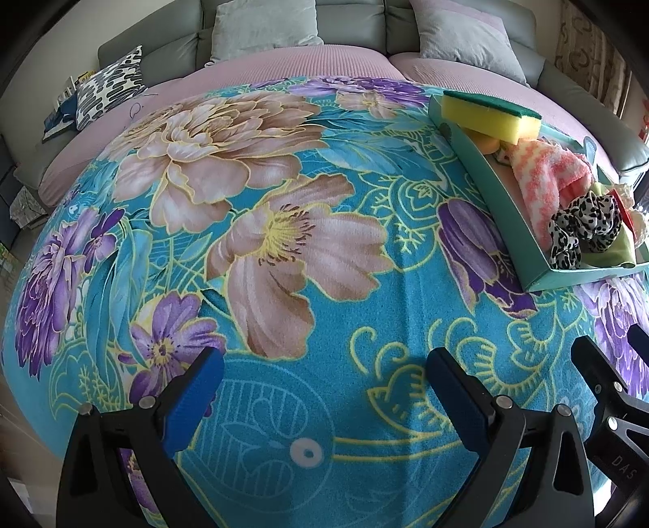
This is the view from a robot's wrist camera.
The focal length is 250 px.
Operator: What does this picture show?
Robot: It shows a flowery turquoise cloth with an open box of small items on it and black gripper jaws in the foreground.
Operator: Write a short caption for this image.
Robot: Black gripper jaws over a floral turquoise cloth beside a teal box of soft items.
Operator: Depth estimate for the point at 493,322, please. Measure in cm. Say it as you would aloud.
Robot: Twelve centimetres
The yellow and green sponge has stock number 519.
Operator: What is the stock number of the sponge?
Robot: Stock number 519
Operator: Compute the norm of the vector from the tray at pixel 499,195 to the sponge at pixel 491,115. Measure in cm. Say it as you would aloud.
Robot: Seven centimetres
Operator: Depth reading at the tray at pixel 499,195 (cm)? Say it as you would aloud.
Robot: Fourteen centimetres
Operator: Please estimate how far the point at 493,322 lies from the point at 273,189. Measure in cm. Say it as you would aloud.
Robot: Seventeen centimetres
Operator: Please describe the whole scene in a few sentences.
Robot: A turquoise cloth with large pink and purple flowers is spread over a wide, cushioned surface, with grey backrests and several pillows behind it. On the right is an open teal box holding a yellow and green sponge and some bunched fabric items. Black gripper jaws, some with blue pads, reach in from the bottom and right edges.
